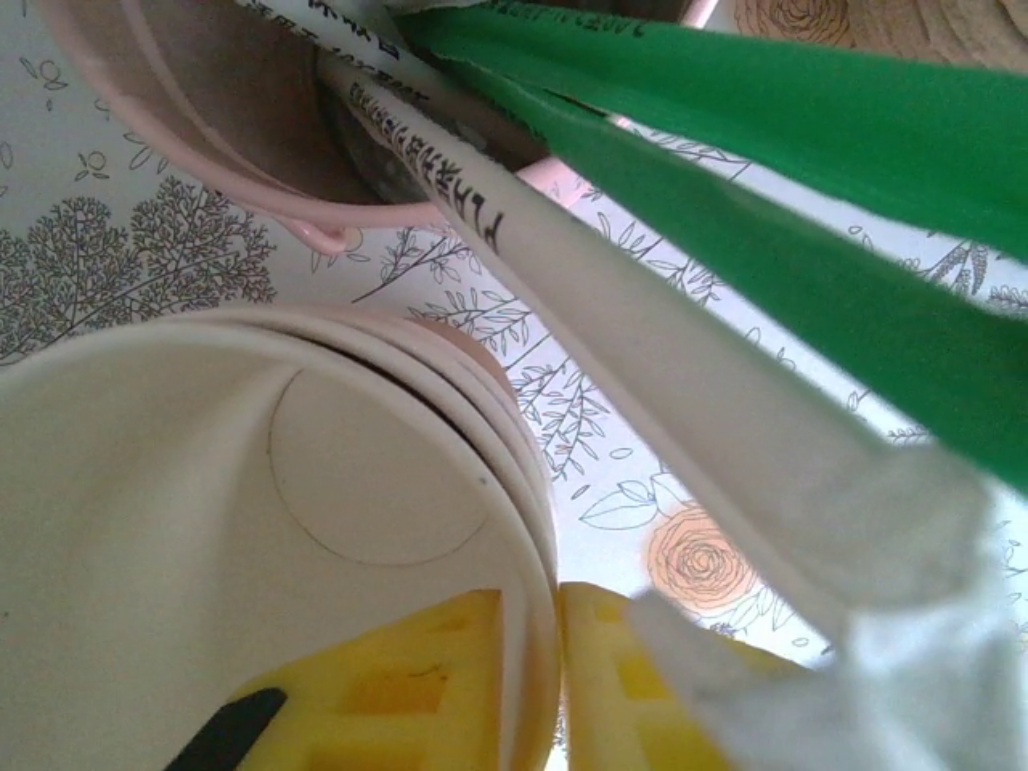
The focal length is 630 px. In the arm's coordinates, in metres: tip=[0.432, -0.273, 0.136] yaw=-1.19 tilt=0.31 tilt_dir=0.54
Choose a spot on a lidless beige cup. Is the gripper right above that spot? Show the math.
Lidless beige cup: at (163, 577)
Spot straight below the gripper: (531, 615)
Gap right in the image ≈ -0.072 m
Gap up in the image ≈ -0.006 m (measured parallel to the ground, though from here the point appears above the landing spot)
Image right, in the arm's axes = (cos(yaw), sin(yaw)) = (cos(-1.19), sin(-1.19)) = (0.372, -0.928)
Image up, in the arm's axes = (-sin(yaw), cos(yaw)) = (0.928, 0.372)
Move = gap right * image right + gap up * image up = -0.072 * (0.372, -0.928) + (-0.006) * (0.928, 0.372) = (-0.032, 0.065) m
Goal = tip + move = (0.432, -0.273) + (-0.032, 0.065) = (0.400, -0.208) m
Distance to move = sqrt((-0.032)^2 + 0.065^2) = 0.072 m
Lined up (within 0.02 m)? 0.072 >= 0.02, so no
